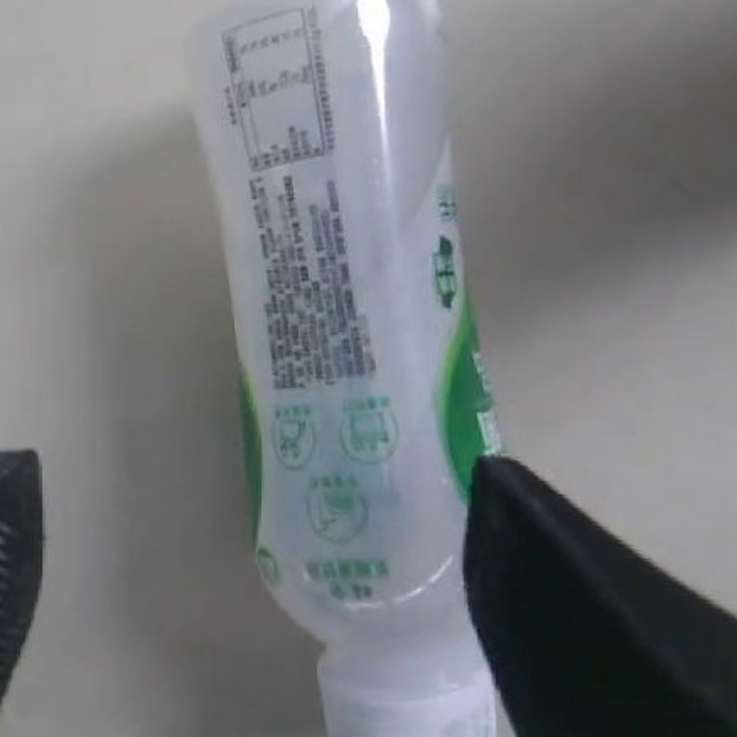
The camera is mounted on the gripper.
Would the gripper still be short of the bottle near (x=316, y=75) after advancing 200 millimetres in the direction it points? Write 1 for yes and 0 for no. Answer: 0
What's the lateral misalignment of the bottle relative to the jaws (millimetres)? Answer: right 11
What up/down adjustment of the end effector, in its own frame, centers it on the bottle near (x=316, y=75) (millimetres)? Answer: up 54
